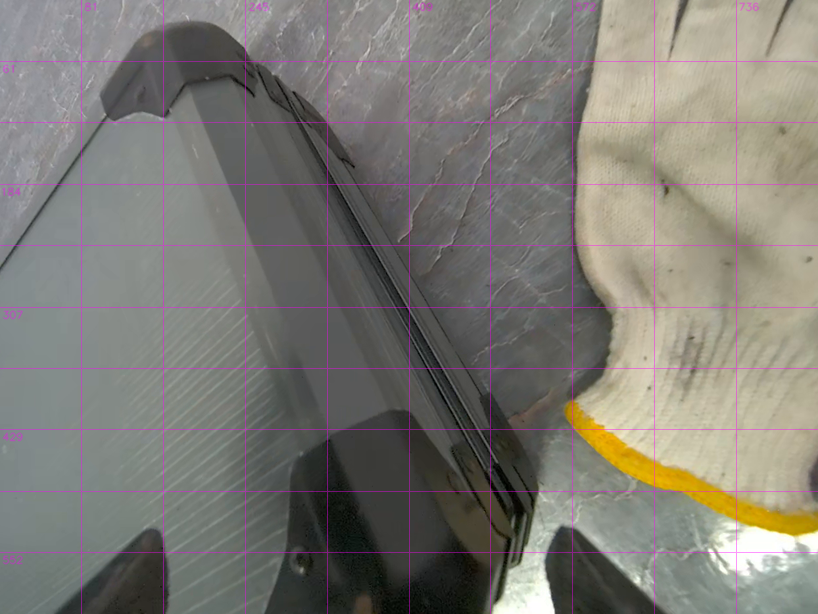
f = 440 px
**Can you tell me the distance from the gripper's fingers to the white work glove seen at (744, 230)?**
Around 16 centimeters

